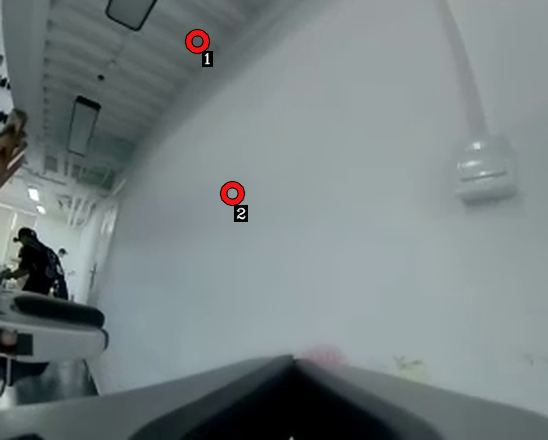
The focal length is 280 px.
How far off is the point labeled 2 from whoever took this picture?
roughly 93.8 centimeters

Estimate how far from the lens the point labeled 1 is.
roughly 162.6 centimeters

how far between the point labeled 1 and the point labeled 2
roughly 134.4 centimeters

